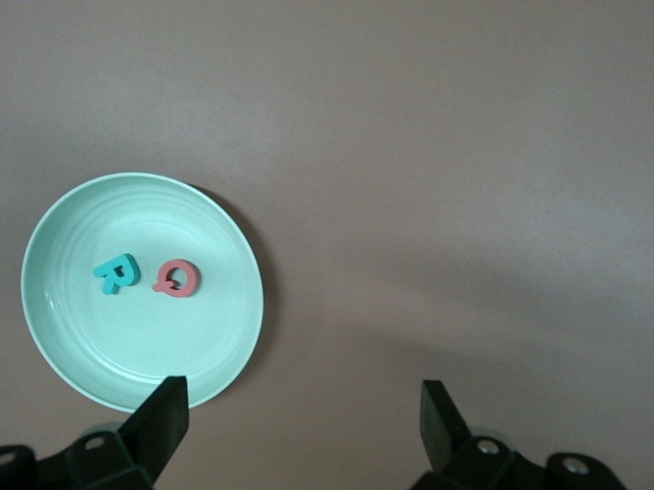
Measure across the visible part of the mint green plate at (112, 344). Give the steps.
Actual size ≈ 19.7 cm
Edge pixels: (22, 300), (260, 281)
Size in pixels = sqrt((260 - 22)^2 + (300 - 281)^2) = 239 px
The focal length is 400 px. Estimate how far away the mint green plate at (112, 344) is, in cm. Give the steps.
Depth = focal length * actual size / size in pixels = 400 * 19.7 / 239 = 33.0 cm
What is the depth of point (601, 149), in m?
0.314
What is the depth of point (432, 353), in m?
0.340
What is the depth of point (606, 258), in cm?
32.4
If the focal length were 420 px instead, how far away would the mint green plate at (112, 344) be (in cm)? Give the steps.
Depth = focal length * actual size / size in pixels = 420 * 19.7 / 239 = 34.6 cm
